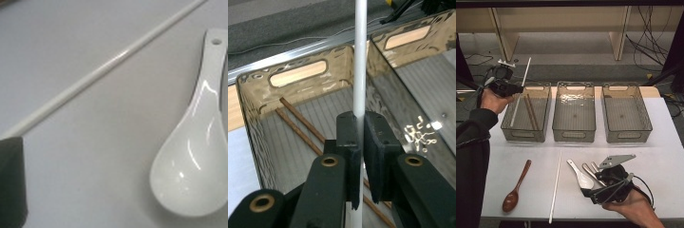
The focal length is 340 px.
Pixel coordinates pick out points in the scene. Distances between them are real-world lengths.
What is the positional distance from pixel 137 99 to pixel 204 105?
0.043 m

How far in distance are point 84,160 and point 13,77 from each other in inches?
3.58

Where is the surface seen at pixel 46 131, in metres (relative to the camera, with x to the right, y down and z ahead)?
(-0.045, 0.012, 0.224)

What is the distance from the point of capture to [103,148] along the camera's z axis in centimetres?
21.0

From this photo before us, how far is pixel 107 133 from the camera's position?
0.215 m

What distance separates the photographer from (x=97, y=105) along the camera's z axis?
0.226m

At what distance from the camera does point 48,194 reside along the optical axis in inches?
7.95

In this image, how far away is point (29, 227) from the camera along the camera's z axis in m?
0.194

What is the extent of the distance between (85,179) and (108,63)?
0.282ft

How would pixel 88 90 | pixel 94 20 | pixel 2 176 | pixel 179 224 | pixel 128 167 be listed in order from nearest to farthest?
pixel 2 176 → pixel 179 224 → pixel 128 167 → pixel 88 90 → pixel 94 20

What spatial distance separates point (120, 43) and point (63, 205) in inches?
4.81

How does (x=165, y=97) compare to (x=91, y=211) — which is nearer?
(x=91, y=211)

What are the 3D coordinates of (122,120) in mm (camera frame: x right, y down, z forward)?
(5, 5, 217)

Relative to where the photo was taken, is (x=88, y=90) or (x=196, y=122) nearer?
(x=196, y=122)

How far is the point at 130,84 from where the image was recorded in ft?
0.754

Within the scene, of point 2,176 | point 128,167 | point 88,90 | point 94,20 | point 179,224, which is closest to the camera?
point 2,176

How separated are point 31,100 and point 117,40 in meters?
0.076

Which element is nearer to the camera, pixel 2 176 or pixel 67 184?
pixel 2 176

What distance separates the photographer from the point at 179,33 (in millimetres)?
242

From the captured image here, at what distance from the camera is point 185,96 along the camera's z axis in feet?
0.715

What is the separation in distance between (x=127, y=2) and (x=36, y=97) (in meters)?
0.103

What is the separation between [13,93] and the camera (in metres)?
0.244

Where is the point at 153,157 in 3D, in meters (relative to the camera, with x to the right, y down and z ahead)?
(0.023, 0.027, 0.202)
